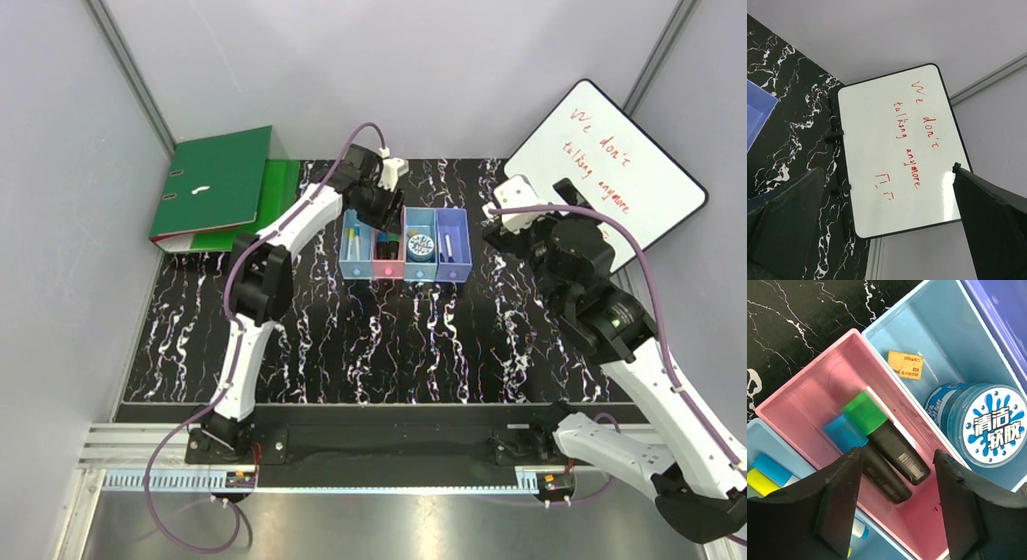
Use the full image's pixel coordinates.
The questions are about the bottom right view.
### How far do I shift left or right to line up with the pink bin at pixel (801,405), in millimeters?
Left: 83 mm.

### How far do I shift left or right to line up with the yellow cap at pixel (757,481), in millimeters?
Left: 117 mm.

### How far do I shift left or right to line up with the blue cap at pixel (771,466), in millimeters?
Left: 108 mm.

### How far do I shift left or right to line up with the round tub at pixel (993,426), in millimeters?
Right: 70 mm.

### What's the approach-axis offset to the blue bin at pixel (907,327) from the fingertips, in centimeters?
About 12 cm.

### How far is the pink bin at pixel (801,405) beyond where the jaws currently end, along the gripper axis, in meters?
About 0.05 m.

